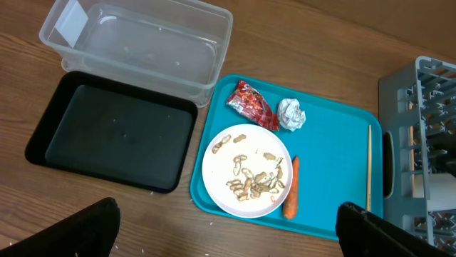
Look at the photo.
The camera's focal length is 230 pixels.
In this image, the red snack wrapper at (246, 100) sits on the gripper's right.
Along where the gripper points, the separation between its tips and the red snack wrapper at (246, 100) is 0.41 meters.
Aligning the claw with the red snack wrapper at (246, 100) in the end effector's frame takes 0.04 meters right and 0.10 meters down.
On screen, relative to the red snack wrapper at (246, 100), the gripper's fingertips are lower.
